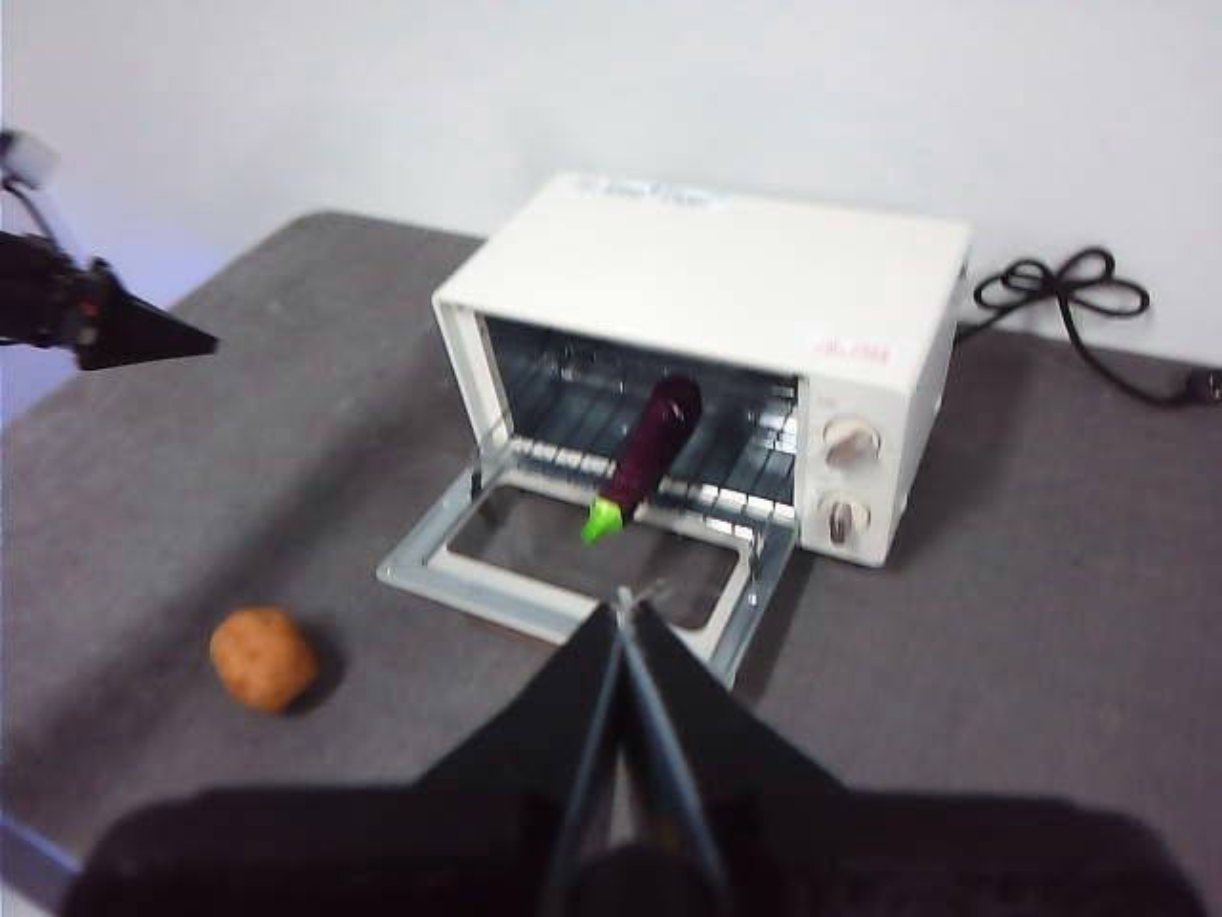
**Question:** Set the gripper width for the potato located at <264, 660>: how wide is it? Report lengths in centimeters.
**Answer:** 7.8 cm

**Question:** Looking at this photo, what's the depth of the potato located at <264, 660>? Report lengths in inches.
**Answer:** 24.2 in

